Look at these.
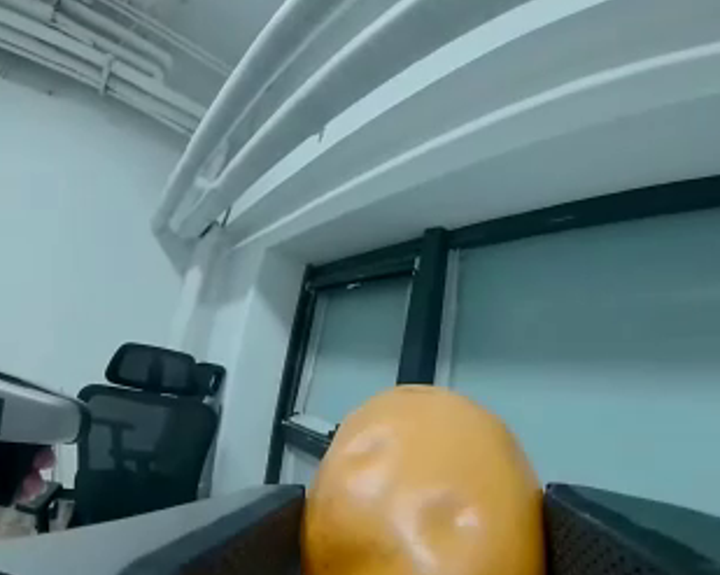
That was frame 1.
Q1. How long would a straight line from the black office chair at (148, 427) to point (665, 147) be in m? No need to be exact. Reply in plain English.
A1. Best guess: 1.8 m.

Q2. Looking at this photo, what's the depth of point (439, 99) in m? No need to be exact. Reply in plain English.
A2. 1.0 m.

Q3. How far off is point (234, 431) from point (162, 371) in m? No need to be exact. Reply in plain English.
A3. Roughly 0.6 m in a straight line.

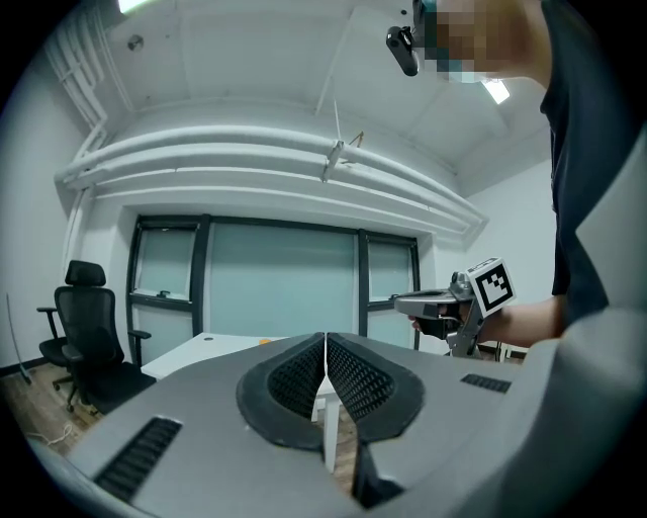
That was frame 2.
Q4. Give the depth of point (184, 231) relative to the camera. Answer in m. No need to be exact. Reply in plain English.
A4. It's roughly 1.2 m from the lens.

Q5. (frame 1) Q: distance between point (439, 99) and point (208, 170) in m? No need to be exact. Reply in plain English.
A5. Estimated: 2.1 m.

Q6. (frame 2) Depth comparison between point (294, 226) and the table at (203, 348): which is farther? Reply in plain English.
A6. Point (294, 226).

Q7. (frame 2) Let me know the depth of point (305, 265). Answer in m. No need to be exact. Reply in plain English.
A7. It's 1.6 m away.

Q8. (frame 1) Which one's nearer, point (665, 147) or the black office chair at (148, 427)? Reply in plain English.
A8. Point (665, 147), by the look of it.

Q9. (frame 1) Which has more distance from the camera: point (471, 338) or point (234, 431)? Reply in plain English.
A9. Point (234, 431), it's more distant.

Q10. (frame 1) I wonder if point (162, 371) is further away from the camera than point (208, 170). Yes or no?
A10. No

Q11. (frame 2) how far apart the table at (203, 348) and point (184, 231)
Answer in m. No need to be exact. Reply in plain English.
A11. approx 1.3 m

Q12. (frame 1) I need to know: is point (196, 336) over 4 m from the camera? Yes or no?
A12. No

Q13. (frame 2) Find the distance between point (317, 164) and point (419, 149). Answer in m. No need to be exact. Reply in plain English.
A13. 2.2 m

